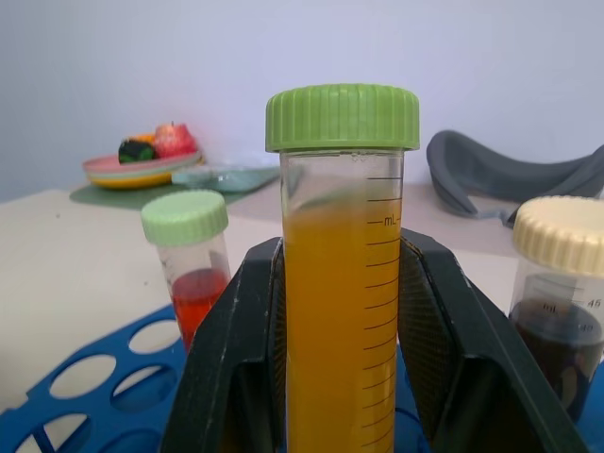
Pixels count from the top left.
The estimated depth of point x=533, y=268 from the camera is 118 millimeters.
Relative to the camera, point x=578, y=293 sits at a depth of 111 millimeters.
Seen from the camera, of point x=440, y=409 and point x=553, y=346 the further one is point x=553, y=346.
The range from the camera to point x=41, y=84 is 816 millimeters.
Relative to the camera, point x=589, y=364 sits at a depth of 117 millimeters.
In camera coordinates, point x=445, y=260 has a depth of 74 millimeters.
